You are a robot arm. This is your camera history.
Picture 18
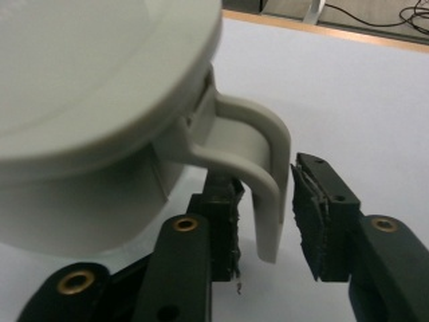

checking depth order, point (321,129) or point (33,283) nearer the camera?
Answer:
point (33,283)
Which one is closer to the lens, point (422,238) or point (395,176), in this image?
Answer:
point (422,238)
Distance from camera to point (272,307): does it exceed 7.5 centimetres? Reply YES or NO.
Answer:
YES.
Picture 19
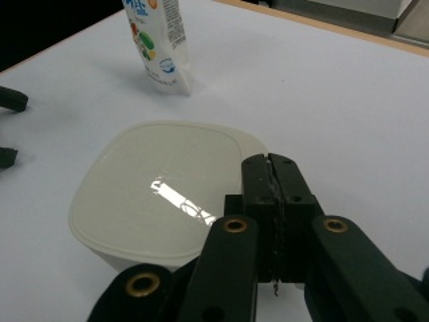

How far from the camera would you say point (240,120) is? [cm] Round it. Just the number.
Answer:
31
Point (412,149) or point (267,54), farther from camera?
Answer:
point (267,54)
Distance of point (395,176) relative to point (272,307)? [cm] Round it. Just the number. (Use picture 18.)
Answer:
11
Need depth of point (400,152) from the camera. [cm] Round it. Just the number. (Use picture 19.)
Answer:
25
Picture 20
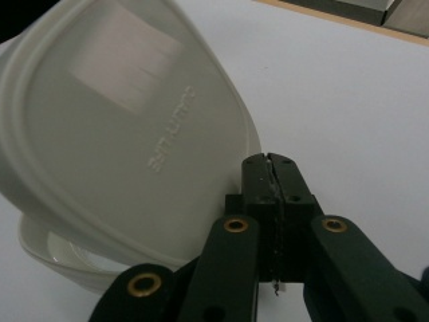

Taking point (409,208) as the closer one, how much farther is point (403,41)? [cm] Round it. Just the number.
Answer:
12
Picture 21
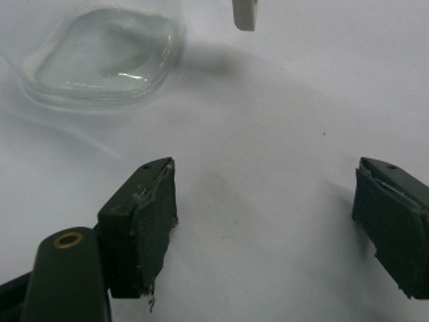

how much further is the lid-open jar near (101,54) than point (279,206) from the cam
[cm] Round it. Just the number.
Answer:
5
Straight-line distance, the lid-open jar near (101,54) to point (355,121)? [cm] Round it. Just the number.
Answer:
13
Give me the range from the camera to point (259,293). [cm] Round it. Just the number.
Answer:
9
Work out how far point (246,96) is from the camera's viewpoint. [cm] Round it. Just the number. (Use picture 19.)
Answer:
34
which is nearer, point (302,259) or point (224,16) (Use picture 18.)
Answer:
point (302,259)
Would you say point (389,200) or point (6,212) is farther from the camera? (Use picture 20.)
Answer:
point (6,212)
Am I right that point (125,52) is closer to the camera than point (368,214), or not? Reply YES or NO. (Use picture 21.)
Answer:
NO.
